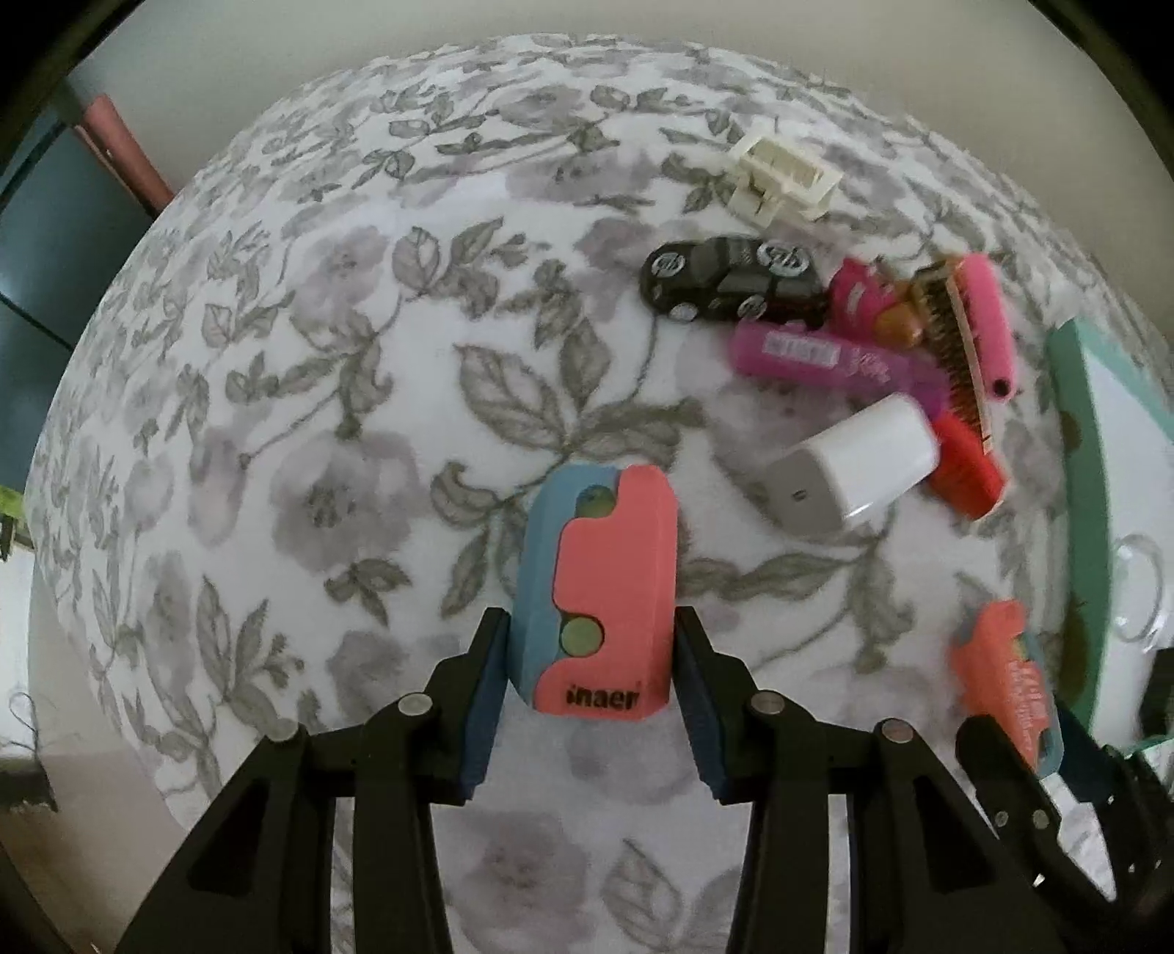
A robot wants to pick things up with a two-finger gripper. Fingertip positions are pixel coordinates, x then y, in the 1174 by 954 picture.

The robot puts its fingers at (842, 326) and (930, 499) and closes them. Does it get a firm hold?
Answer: No

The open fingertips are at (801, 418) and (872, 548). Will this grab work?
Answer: Yes

